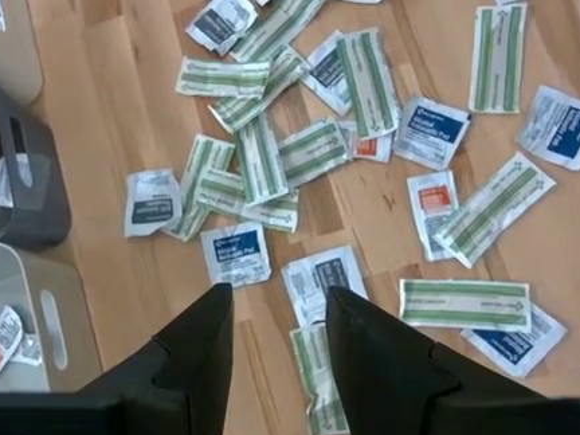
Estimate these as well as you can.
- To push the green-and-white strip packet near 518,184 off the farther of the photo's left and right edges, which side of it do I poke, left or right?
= right
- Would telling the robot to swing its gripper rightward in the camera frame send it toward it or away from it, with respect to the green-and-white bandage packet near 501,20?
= toward it
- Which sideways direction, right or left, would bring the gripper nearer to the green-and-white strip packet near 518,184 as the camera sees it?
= right
